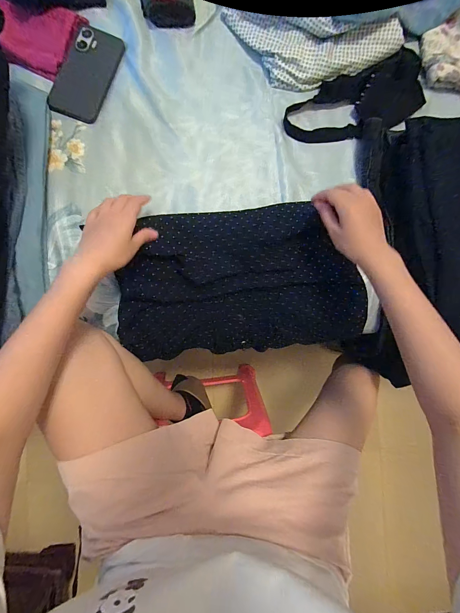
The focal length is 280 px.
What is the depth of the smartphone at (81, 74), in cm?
47.1
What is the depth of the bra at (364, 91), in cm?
50.9
